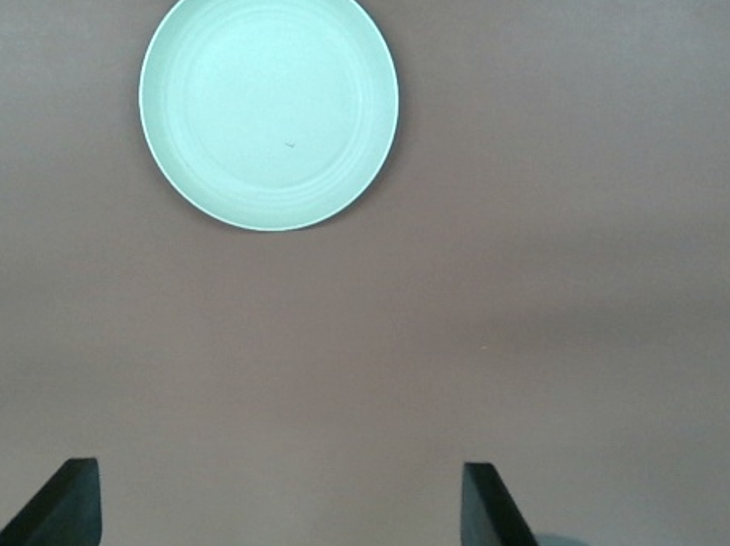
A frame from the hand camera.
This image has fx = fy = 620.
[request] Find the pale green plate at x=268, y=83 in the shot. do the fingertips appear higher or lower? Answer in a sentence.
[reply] The fingertips are lower in the shot.
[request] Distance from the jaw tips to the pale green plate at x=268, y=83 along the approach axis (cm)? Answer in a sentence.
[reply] Along the gripper's pointing direction, the pale green plate at x=268, y=83 lies ahead of the fingertips by 41.3 centimeters.
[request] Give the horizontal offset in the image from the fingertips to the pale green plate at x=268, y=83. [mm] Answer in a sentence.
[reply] The horizontal offset in the image from the tool tip to the pale green plate at x=268, y=83 is 38 millimeters left.
